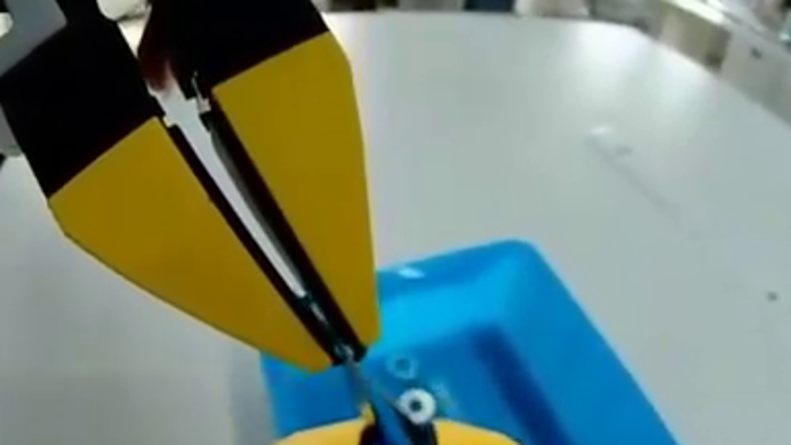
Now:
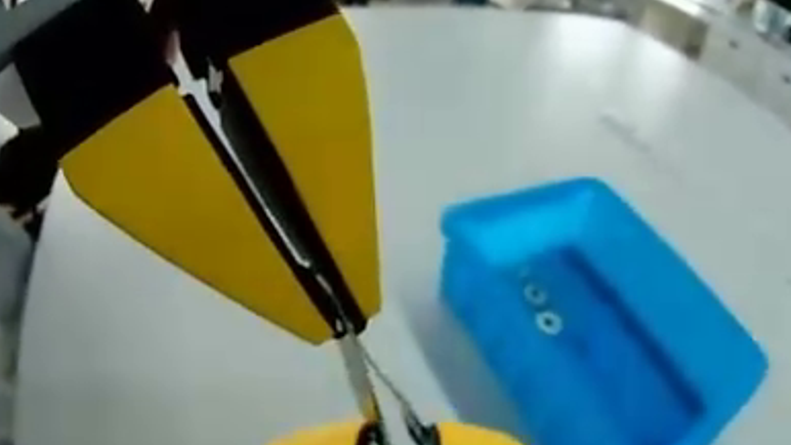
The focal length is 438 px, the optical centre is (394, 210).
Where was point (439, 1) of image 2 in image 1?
[449, 8]
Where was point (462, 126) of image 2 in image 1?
[396, 154]
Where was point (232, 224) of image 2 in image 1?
moved
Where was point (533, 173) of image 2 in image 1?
[472, 217]
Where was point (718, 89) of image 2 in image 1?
[736, 102]
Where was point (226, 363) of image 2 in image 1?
[54, 435]
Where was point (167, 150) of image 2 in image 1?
moved
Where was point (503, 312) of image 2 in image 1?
hidden
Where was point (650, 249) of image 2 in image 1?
[589, 355]
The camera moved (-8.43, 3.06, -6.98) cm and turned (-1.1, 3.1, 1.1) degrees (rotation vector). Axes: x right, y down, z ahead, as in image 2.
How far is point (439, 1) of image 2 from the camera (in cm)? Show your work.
Same point in image 1: (449, 8)
Lens distortion: too large to triangulate
Estimated depth ≈ 225.3 cm
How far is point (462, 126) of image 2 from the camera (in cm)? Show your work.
Same point in image 1: (396, 154)
Lens distortion: small
With the camera's turn undone = (396, 154) rotated by (1.1, -3.1, -1.1) degrees = (371, 146)
Parallax in x = 371 - 462 = -91 px
Pixels from centre = 371 - 394 = -23 px
Depth = (focal length * move right - pixels from centre * move ahead) / parallax = (438 * (-8.43) - (-23) * (-6.98)) / (-91) = (-3692.34 - 160.54) / (-91) = -3852.88 / (-91) = 42.3 cm
